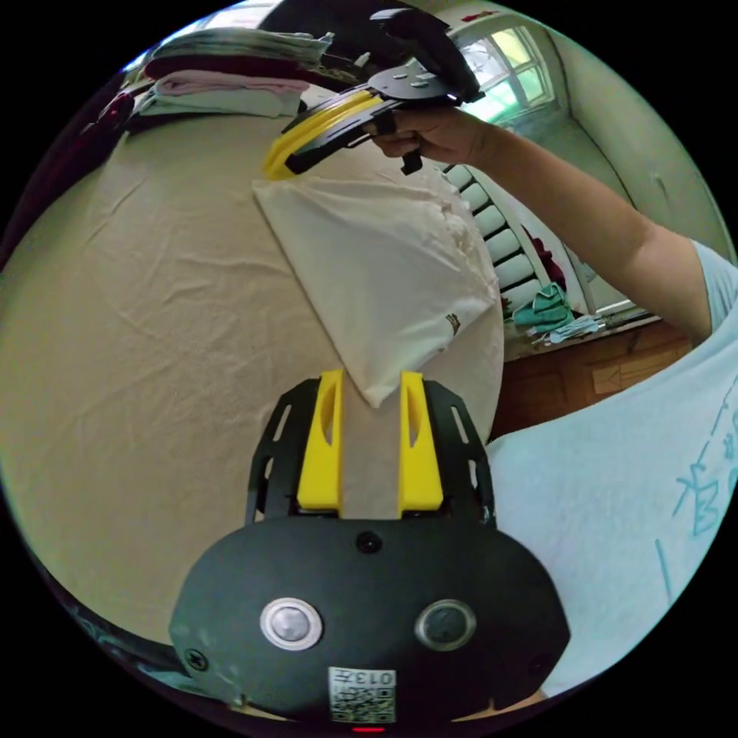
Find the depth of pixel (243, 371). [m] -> around 0.167 m
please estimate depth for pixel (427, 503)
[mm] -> around 62 mm
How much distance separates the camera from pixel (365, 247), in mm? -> around 251 mm
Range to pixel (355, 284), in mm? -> around 241 mm
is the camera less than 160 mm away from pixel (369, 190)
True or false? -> false
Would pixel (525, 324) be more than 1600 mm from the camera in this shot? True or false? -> false
